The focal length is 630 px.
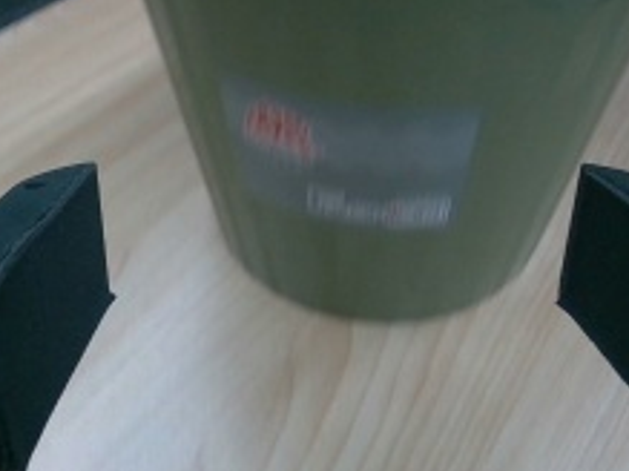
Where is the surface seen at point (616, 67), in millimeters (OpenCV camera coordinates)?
(95, -53, 198)

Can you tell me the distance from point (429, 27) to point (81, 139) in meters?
0.266

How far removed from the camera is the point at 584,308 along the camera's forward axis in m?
0.101

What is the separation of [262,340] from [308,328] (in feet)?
0.065

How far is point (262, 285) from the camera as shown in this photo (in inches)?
11.13

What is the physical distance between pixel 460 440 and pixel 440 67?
0.469 ft

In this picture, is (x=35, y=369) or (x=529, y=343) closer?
(x=35, y=369)

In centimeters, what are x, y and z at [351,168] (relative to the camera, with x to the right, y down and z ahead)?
(1.1, -2.1, 19.2)

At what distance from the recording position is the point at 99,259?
98mm

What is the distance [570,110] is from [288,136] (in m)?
0.088

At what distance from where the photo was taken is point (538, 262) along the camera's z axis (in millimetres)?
289

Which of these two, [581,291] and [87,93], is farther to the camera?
[87,93]

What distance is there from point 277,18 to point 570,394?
0.599 feet

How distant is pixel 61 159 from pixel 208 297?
0.136m

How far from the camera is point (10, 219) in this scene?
0.080 metres

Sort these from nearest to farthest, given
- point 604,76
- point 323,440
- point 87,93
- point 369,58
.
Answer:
point 369,58
point 604,76
point 323,440
point 87,93

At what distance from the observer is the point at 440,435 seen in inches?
9.34

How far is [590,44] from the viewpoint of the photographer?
0.172 metres

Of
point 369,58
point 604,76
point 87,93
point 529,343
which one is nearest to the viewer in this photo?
point 369,58

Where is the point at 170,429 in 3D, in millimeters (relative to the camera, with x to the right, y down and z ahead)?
(-55, 73, 240)

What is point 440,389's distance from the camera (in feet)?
0.818

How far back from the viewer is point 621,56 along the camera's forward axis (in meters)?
0.192
